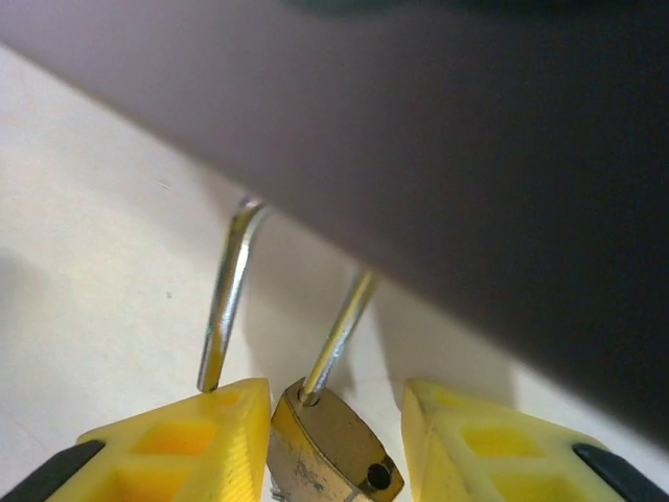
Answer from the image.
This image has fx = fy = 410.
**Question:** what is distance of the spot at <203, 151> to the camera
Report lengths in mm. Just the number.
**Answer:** 112

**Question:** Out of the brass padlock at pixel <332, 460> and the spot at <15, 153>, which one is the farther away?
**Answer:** spot at <15, 153>

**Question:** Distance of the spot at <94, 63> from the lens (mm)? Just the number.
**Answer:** 127

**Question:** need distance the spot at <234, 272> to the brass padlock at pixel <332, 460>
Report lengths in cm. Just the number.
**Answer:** 5.4

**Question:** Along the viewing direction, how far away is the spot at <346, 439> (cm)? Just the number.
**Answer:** 8.3

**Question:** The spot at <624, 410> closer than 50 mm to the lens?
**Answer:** no

